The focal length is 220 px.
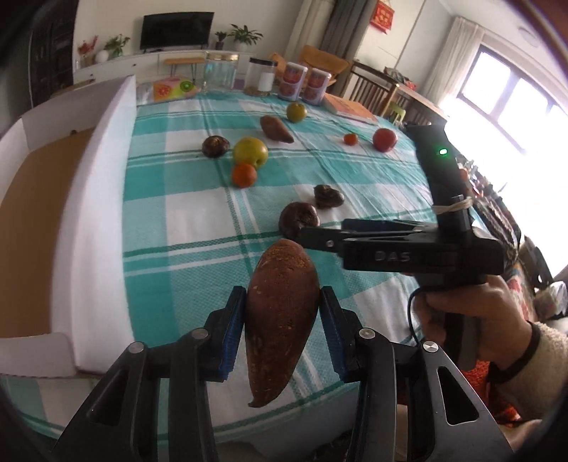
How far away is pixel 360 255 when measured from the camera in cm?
13.1

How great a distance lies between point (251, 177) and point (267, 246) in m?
0.095

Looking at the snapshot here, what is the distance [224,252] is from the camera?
0.707 ft

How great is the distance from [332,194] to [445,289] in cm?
18.7

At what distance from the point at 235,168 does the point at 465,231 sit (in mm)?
253

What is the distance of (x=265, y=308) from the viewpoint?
0.330 ft

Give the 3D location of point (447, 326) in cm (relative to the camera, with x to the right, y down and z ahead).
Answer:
(14.0, 7.7, 13.4)

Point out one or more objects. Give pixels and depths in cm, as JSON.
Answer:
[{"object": "checked tablecloth", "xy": [178, 227], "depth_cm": 21.7}, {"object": "white-walled box", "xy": [103, 199], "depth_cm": 13.5}, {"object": "sweet potato", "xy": [280, 320], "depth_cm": 9.8}]

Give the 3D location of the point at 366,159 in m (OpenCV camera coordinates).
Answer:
(0.192, -0.172, 0.449)

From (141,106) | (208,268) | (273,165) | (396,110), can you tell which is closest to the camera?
(208,268)

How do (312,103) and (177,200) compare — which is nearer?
(177,200)

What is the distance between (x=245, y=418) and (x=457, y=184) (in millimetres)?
230

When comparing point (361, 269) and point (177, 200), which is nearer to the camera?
point (361, 269)

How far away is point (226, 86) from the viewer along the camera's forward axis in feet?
1.555

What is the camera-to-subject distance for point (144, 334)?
145mm

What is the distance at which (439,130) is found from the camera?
10.8 cm

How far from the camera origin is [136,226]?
0.664 feet

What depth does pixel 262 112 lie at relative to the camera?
0.462 m
